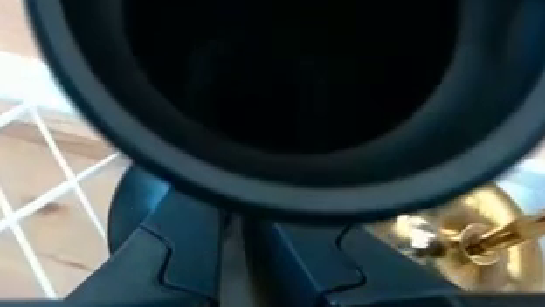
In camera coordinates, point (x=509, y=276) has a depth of 20 centimeters.
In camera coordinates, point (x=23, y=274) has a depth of 32 centimeters.
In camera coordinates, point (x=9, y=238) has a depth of 32 centimeters.
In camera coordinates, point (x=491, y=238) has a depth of 18 centimeters.
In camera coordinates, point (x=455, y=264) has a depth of 19 centimeters.
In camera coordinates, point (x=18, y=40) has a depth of 36 centimeters.
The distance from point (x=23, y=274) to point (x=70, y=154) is 8 centimeters.
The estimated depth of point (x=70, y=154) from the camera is 34 centimeters.
